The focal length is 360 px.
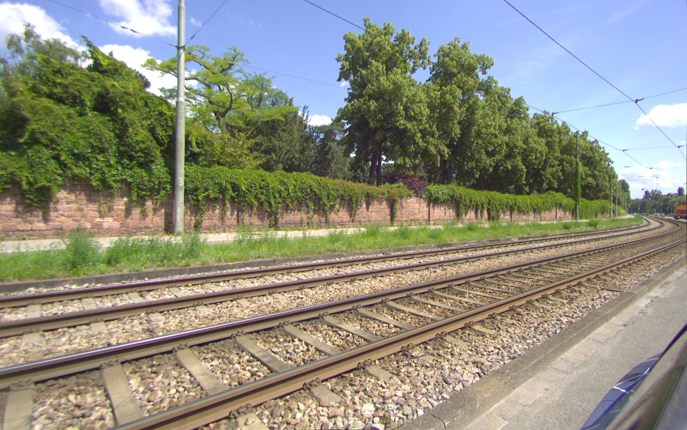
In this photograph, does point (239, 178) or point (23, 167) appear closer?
point (23, 167)

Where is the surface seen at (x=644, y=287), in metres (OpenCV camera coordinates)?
(5.68, 1.36, 6.61)

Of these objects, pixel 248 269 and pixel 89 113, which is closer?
pixel 248 269

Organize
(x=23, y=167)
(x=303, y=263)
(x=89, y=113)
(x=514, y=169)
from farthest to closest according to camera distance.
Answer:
(x=514, y=169)
(x=89, y=113)
(x=23, y=167)
(x=303, y=263)

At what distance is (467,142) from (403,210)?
48.3 feet

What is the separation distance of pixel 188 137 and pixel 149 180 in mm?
2141

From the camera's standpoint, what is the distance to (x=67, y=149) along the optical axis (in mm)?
11116

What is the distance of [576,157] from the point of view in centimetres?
5657

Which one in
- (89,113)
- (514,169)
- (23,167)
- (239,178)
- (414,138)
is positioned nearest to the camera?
(23,167)

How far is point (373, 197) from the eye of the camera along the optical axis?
21.2 m

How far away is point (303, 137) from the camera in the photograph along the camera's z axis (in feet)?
92.7

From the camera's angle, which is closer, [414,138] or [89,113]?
[89,113]

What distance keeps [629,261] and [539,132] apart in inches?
1799

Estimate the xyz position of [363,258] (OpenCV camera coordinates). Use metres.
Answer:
(0.67, 1.27, 9.81)

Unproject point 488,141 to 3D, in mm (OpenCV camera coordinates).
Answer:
(14710, -6524, 34849)

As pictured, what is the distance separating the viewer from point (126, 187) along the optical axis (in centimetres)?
1250

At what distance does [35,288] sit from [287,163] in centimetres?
2443

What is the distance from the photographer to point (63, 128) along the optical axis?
11.2 m

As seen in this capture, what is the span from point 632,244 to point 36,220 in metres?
23.2

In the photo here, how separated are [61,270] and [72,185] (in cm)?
644

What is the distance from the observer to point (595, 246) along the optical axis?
1502 cm

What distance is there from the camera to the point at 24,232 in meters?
10.7

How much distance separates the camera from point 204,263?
7905mm
